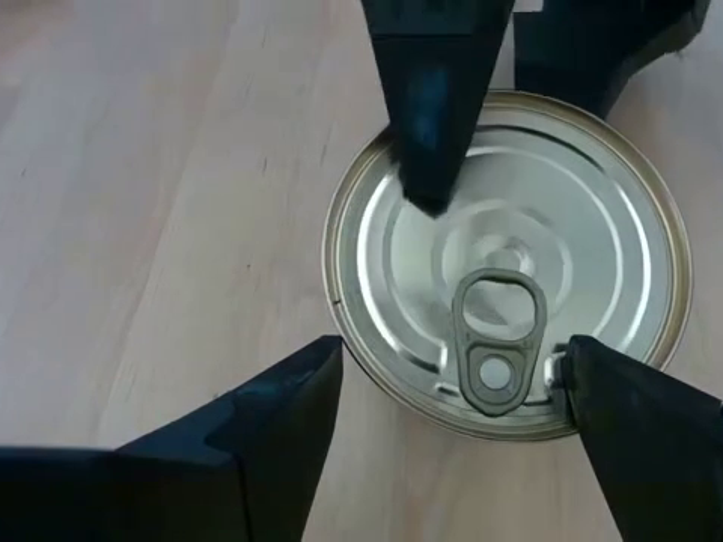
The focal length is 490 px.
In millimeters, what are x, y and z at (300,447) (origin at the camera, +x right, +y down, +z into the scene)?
(-10, 29, 81)

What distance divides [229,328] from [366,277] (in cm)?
6.3

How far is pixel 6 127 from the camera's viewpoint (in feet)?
0.68

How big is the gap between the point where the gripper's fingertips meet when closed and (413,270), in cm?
2.2

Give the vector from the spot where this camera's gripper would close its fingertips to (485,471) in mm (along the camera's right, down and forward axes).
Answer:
(13, 32, 15)

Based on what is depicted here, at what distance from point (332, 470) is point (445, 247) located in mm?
67

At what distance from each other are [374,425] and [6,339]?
4.80 inches

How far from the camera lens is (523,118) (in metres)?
0.11

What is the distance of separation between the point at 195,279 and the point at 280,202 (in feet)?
0.12

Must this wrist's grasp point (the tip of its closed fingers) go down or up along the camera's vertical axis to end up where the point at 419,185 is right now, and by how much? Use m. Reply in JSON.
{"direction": "up", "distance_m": 0.039}

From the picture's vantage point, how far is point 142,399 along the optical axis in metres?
0.15

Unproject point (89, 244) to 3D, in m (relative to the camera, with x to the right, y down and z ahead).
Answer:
(-0.093, -0.009, 0.175)

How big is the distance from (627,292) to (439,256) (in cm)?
4.2

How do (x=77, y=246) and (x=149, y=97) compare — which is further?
(x=149, y=97)

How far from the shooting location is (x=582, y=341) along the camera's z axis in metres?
0.10

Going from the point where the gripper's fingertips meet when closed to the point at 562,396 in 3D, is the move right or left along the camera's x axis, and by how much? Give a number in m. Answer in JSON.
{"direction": "right", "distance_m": 0.024}

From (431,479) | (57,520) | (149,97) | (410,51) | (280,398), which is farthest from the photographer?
(149,97)

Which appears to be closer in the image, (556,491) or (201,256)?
(556,491)

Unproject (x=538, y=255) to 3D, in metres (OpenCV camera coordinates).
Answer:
(0.039, -0.004, 0.105)

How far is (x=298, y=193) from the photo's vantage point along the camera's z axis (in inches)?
6.67

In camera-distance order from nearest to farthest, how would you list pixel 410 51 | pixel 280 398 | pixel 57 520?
pixel 57 520 → pixel 280 398 → pixel 410 51

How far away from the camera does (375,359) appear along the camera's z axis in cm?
10.3

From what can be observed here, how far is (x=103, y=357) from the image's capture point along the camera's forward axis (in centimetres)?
15.5

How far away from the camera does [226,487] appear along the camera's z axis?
0.183 ft

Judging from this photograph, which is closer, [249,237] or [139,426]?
[139,426]

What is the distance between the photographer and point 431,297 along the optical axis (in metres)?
0.10

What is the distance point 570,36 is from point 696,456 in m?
0.14
